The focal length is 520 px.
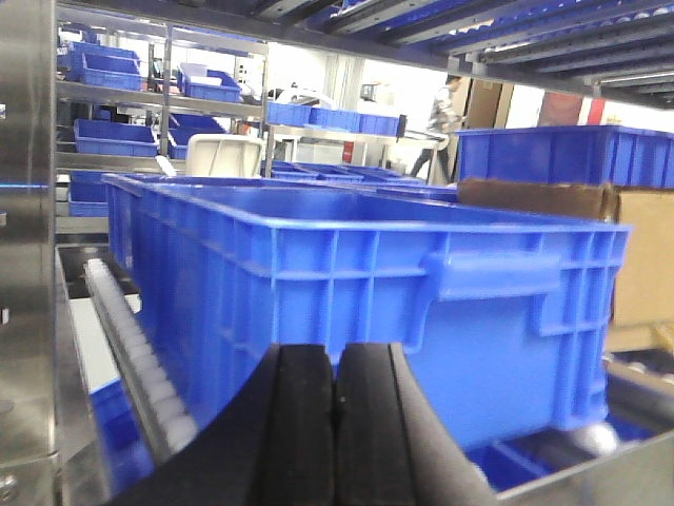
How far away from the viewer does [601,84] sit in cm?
136.7

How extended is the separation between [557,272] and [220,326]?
0.235 metres

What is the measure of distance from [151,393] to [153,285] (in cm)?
11.9

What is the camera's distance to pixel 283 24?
1047mm

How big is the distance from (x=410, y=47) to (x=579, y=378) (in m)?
0.908

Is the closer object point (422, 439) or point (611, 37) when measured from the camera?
point (422, 439)

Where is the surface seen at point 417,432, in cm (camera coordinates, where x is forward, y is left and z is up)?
(8.2, -1.4, -3.2)

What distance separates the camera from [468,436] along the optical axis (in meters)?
0.369

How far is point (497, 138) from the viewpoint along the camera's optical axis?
136.3 cm

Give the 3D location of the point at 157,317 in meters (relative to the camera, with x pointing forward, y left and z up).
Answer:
(0.535, 0.173, -0.092)

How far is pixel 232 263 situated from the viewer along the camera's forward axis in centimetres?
32.1

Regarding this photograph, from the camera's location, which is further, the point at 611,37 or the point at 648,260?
the point at 611,37

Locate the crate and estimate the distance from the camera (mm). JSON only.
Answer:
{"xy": [348, 286], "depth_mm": 295}

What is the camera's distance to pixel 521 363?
0.386 meters

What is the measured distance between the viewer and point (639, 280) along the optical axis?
0.613m

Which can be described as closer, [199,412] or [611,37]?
[199,412]

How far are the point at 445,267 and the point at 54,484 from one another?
27.7 centimetres

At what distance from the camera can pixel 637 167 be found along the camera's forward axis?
117.8 centimetres
